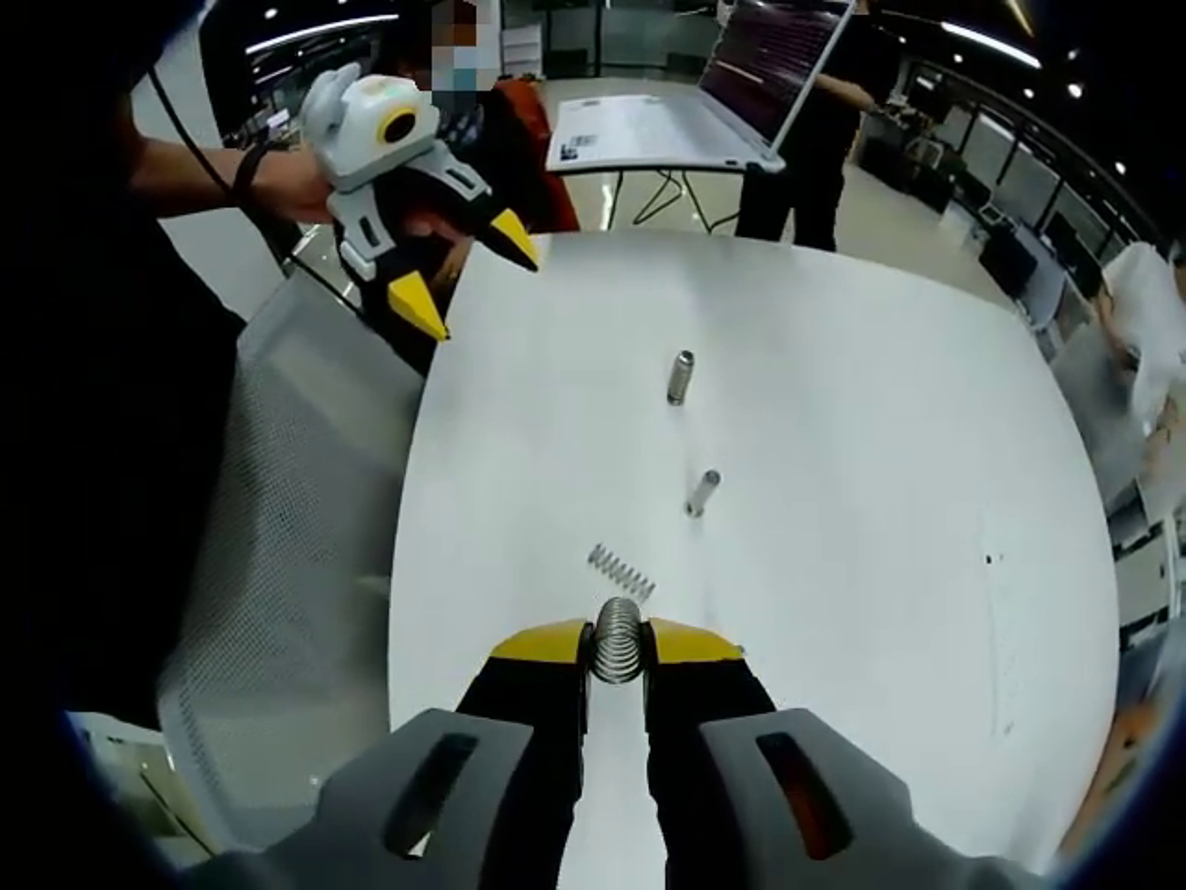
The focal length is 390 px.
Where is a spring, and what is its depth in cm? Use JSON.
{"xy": [603, 560], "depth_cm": 27.3}
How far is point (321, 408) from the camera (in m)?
0.247
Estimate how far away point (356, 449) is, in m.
0.279
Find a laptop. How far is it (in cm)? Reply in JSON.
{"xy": [590, 143], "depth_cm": 34.5}
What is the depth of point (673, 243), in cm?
46.0
